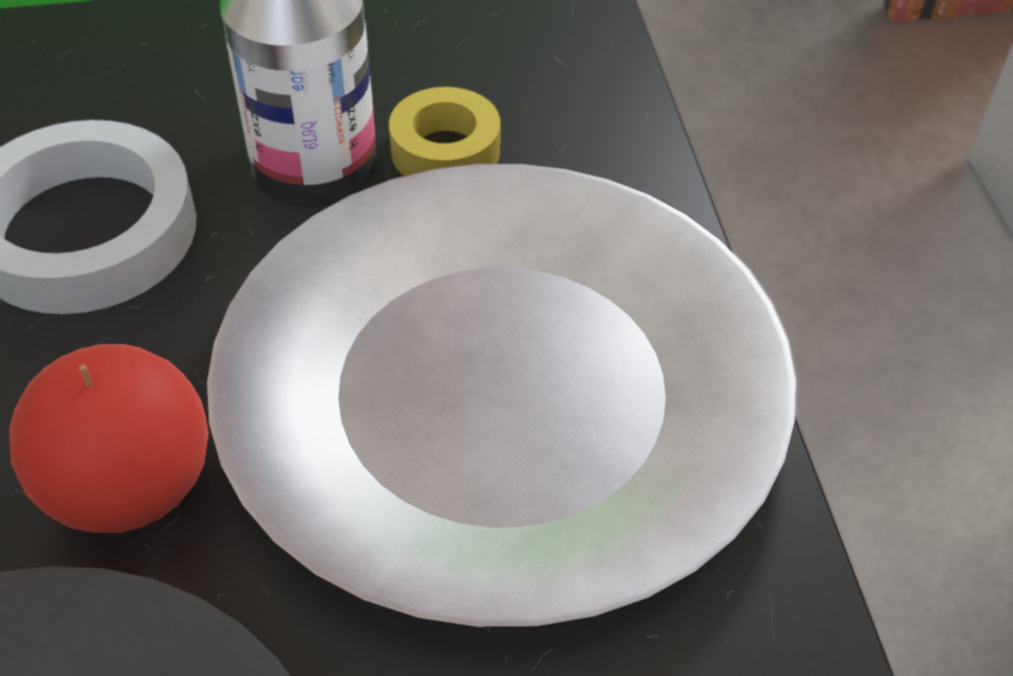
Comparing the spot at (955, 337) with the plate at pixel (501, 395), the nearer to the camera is the plate at pixel (501, 395).
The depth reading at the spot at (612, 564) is 47.5 cm.
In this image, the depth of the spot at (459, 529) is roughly 49.5 cm.
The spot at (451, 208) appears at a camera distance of 59.7 cm.
